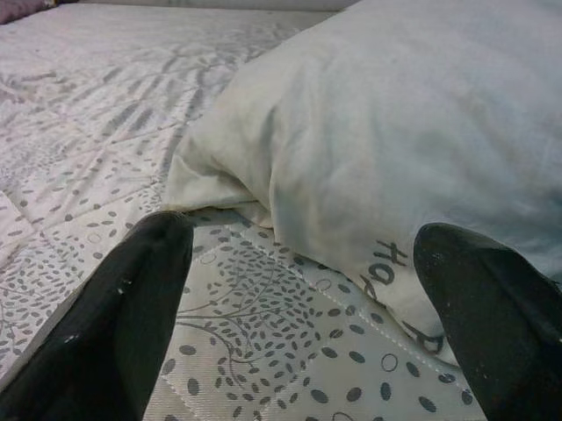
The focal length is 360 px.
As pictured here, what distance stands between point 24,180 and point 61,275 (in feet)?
0.473

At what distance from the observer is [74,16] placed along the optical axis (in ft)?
3.344

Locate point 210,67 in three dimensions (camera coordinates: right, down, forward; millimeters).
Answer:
(-132, -257, 642)

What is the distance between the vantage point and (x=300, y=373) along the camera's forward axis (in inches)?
7.39

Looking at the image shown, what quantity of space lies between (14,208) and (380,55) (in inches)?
11.79

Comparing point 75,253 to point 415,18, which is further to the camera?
point 75,253

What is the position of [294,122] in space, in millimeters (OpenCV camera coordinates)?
(6, -51, 207)

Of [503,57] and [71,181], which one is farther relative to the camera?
[71,181]

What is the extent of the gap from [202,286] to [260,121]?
111 millimetres

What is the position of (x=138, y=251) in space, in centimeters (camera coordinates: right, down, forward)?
(-3.0, 0.8, 7.3)

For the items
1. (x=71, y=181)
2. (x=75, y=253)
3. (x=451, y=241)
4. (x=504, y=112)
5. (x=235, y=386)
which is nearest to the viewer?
(x=451, y=241)

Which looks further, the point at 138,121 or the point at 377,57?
the point at 138,121

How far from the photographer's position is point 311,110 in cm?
20.1

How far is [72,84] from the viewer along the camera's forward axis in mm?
541

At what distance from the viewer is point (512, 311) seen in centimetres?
6.4

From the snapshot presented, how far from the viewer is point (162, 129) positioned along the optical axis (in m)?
0.420

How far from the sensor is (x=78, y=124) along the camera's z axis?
1.397ft

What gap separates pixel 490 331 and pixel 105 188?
318 millimetres

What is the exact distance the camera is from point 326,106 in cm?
19.6

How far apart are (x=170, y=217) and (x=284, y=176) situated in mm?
129

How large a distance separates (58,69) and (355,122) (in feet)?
2.041

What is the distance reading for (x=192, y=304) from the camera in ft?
0.714

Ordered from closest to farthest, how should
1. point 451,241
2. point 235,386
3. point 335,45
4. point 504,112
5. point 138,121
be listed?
point 451,241, point 504,112, point 235,386, point 335,45, point 138,121
